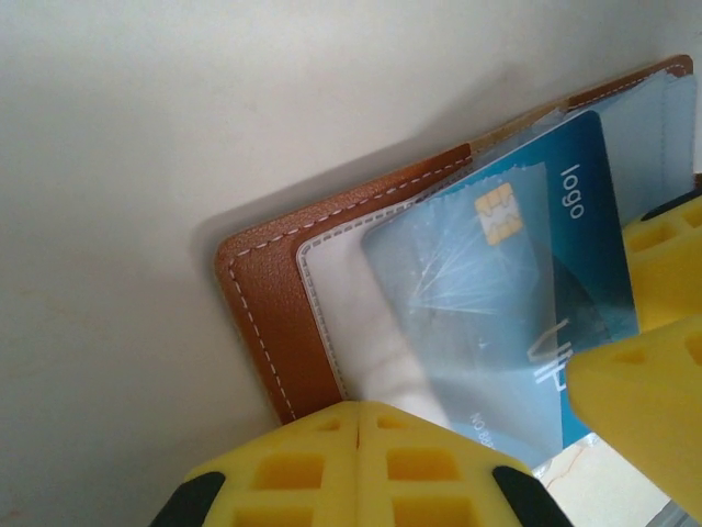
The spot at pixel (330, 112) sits 8.0 centimeters from the camera.
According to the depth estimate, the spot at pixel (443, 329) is 9.4 centimeters from the camera.
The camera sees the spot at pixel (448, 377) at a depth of 9.8 centimeters.
